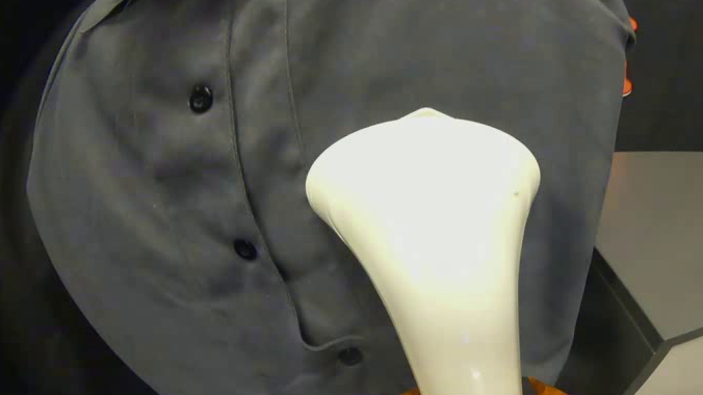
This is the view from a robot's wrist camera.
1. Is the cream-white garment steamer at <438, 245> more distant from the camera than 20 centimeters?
No.
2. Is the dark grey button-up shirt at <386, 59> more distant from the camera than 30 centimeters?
No.
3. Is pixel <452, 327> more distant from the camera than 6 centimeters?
Yes.
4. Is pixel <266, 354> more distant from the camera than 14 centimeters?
Yes.
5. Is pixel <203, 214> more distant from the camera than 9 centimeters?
Yes.
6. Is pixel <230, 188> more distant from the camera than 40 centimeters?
No.
